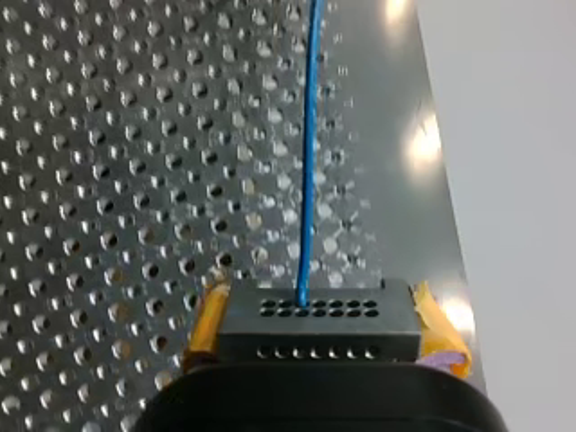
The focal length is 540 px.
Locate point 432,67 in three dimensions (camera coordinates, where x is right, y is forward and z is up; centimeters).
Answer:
(8.6, 32.2, 8.8)

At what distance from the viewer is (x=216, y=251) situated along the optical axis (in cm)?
30.1

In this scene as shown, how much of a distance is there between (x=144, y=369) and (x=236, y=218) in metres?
0.10

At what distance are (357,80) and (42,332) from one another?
0.22 metres

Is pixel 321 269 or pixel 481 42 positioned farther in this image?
pixel 481 42

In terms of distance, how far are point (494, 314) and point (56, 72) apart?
0.29 meters

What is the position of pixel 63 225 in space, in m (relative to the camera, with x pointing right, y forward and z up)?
(-0.122, 0.302, -0.006)

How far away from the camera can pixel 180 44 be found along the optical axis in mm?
321

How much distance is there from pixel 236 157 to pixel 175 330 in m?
0.10

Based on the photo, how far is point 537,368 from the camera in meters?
0.31

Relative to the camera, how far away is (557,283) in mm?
310

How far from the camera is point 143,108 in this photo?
12.30 inches

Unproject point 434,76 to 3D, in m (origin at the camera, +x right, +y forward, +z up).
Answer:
(0.087, 0.321, 0.083)

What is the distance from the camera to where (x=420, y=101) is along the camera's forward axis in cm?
31.4

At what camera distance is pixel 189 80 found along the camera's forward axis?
315 millimetres

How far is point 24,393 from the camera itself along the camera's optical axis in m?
0.29

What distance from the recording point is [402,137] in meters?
0.31

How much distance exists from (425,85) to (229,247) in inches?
5.79

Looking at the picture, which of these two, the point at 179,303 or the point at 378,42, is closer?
the point at 179,303
